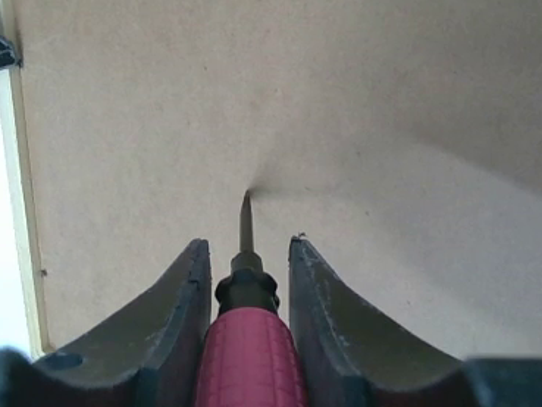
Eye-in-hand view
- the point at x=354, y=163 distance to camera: 202 millimetres
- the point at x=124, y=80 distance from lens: 259 millimetres
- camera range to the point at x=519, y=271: 178 millimetres
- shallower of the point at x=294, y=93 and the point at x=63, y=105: The point at x=294, y=93
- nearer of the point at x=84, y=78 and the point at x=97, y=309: The point at x=84, y=78
